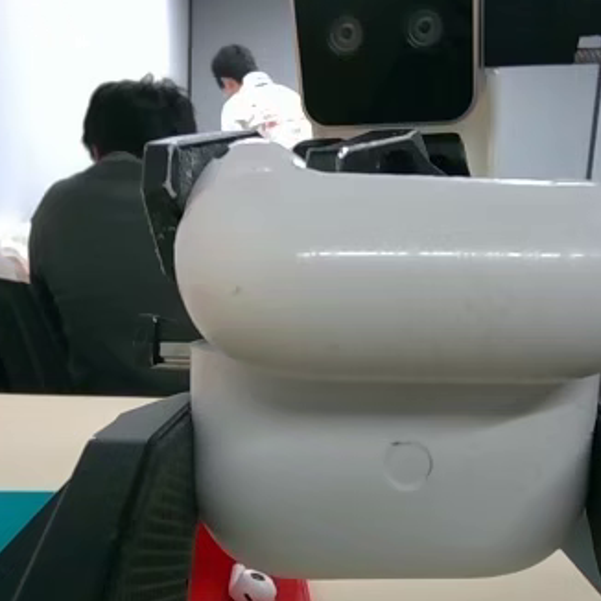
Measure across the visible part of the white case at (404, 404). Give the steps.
Actual size ≈ 4.9 cm
Edges: (382, 578), (434, 177)
Apparent size = √((434 - 382)² + (578 - 177)²) = 404 px
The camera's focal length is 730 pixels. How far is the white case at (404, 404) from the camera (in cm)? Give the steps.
Distance = focal length · actual size / apparent size = 730 · 4.9 / 404 = 8.9 cm
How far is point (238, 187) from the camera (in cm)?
8.0
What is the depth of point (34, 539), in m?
0.067
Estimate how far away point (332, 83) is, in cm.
17.9
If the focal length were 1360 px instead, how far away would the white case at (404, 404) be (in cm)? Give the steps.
Distance = focal length · actual size / apparent size = 1360 · 4.9 / 404 = 16.5 cm
